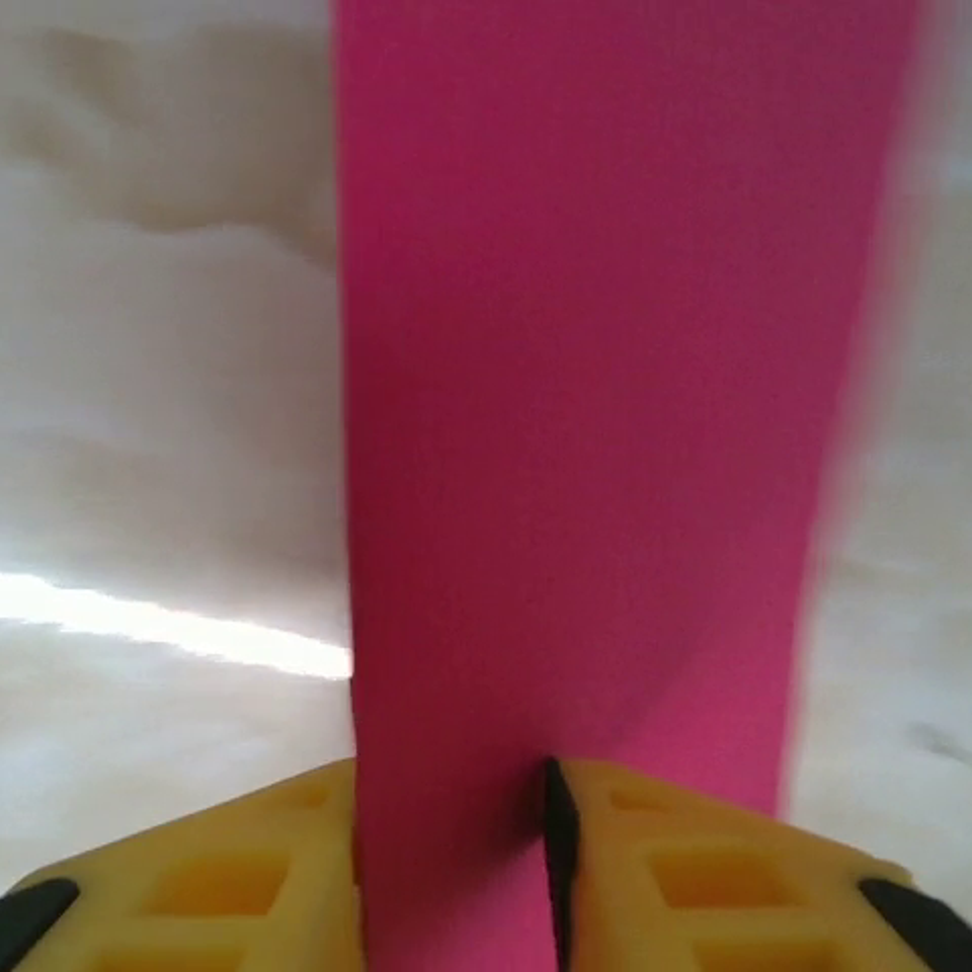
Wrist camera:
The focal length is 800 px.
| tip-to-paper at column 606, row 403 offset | Right 2 cm, up 4 cm, forward 4 cm. |
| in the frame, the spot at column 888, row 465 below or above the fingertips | Above. |
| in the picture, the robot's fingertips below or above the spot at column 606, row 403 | Below. |
